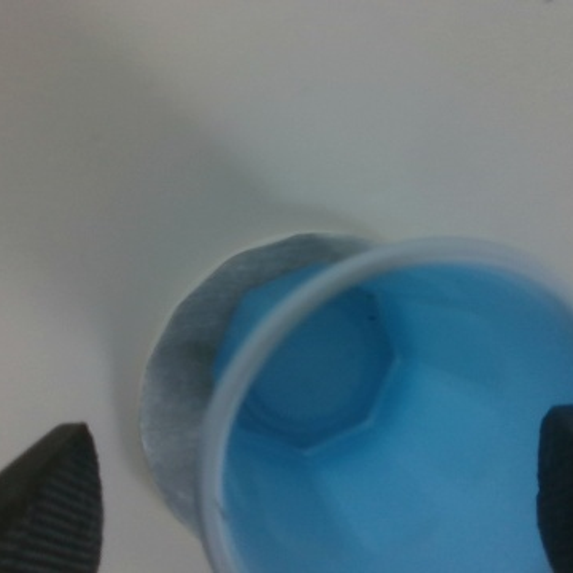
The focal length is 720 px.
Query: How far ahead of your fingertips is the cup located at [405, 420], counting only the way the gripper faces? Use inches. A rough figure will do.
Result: About 3 inches.
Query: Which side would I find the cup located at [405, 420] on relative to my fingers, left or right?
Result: Right.
